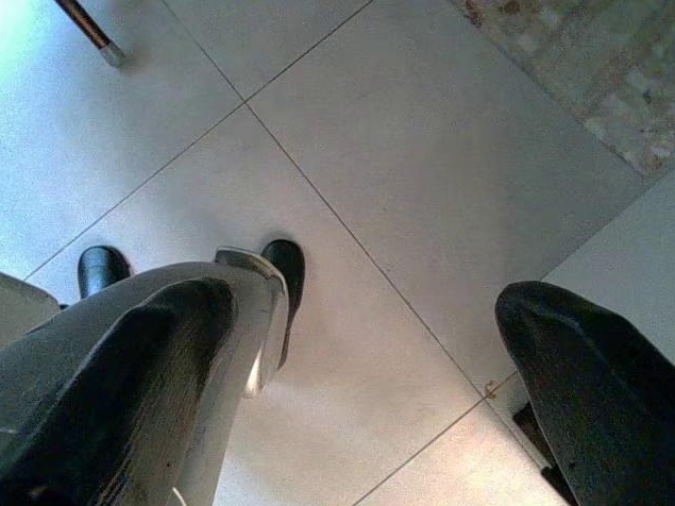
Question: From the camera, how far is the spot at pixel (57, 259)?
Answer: 0.621 metres

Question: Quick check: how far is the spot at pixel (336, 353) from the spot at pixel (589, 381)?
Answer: 0.588 metres

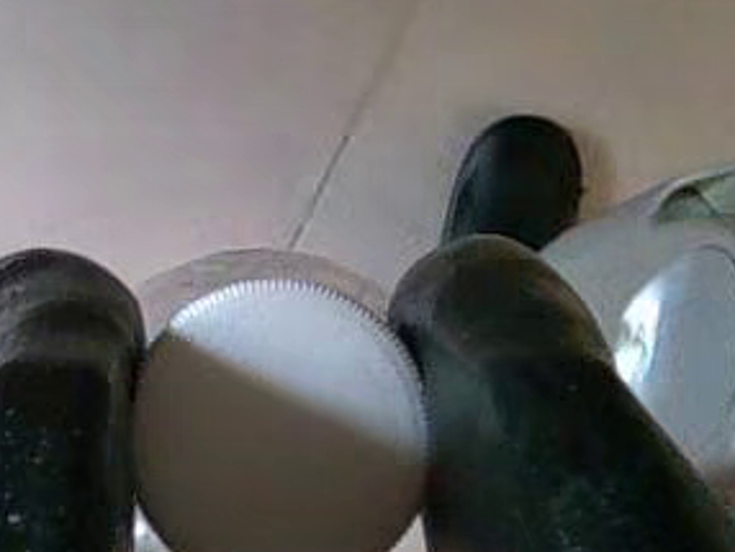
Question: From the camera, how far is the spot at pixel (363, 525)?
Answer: 0.087 metres

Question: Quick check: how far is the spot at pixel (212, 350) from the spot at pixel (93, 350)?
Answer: 0.012 metres

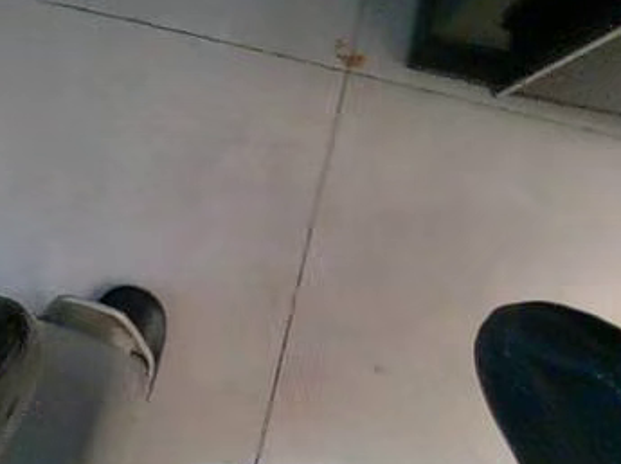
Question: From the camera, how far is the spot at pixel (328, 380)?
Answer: 0.634 metres

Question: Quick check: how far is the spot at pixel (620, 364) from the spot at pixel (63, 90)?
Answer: 0.590 metres

